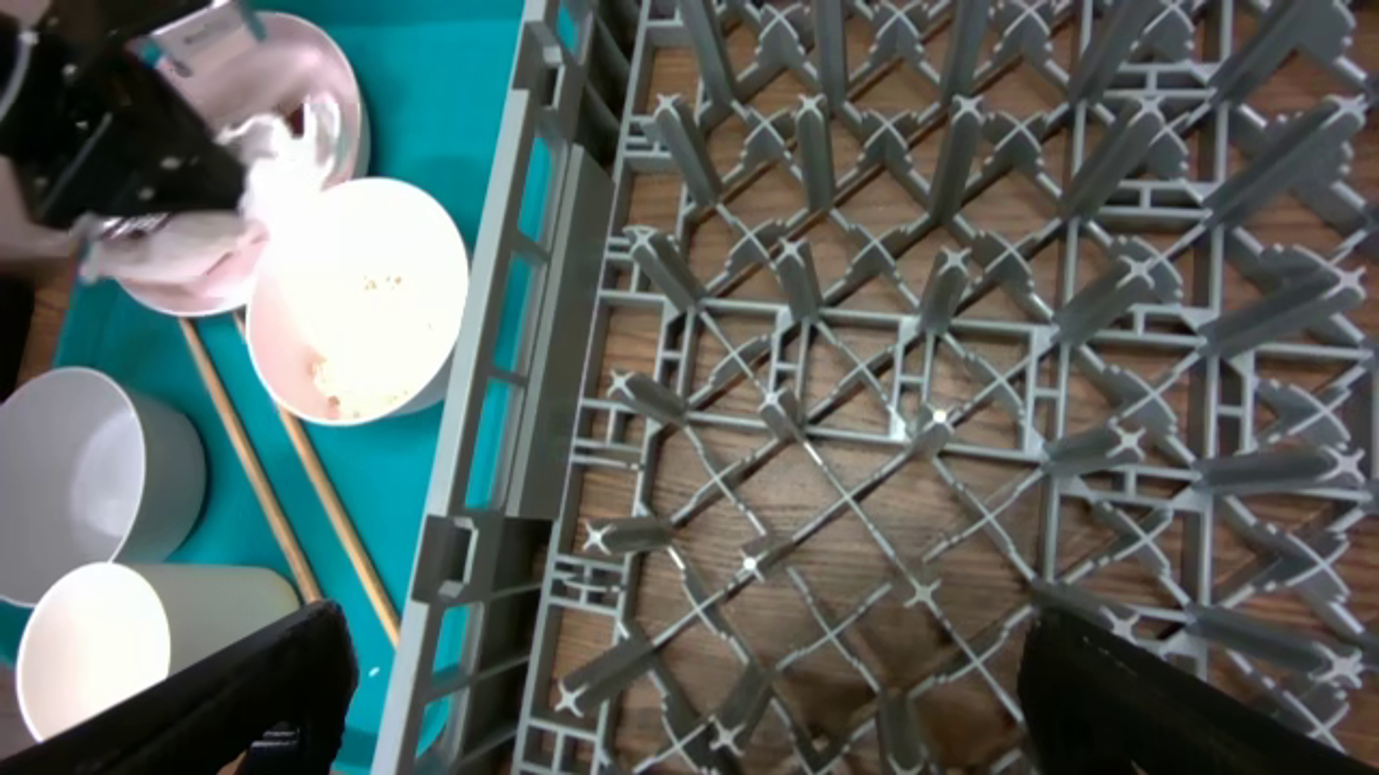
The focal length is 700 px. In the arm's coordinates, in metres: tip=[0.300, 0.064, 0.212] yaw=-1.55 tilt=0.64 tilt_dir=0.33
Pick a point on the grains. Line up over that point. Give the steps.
Grains: pixel (335, 371)
Going straight down, the gripper lands at: (793, 550)
Offset right in the image ≈ -0.229 m
Offset up in the image ≈ 0.083 m
Image right, in the arm's axes = (cos(yaw), sin(yaw)) = (cos(-1.55), sin(-1.55)) = (0.021, -1.000)
Image up, in the arm's axes = (-sin(yaw), cos(yaw)) = (1.000, 0.021)
Move = offset right × image right + offset up × image up = -0.229 × (0.021, -1.000) + 0.083 × (1.000, 0.021) = (0.078, 0.231) m
Target = tip + move = (0.300, 0.064) + (0.078, 0.231) = (0.378, 0.295) m
Length of the move = √(0.078² + 0.231²) = 0.244 m
Lined up before moving (within 0.02 m)? 0.244 ≥ 0.02, so no
